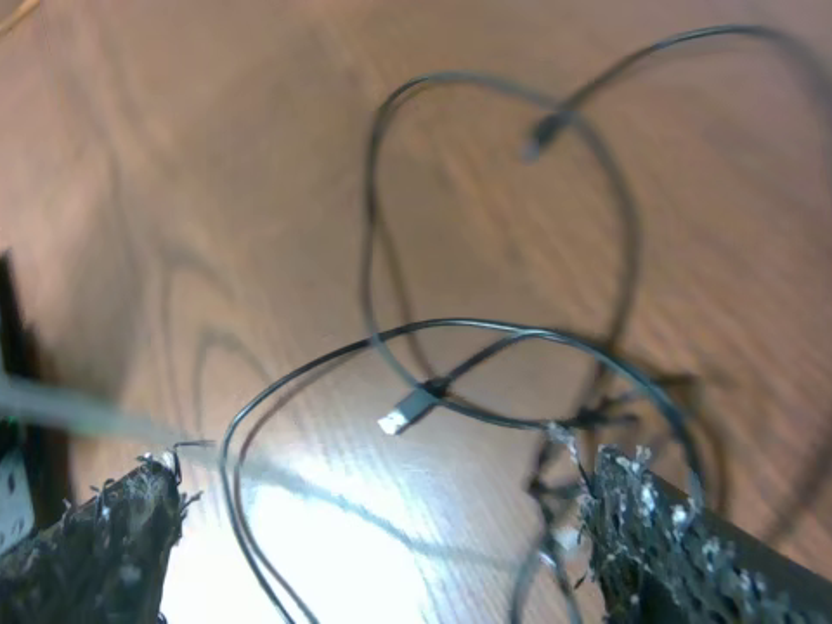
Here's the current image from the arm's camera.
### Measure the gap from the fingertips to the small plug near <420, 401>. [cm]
roughly 27 centimetres

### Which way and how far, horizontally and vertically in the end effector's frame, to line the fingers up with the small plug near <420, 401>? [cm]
right: 3 centimetres, down: 13 centimetres

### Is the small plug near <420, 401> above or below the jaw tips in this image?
above

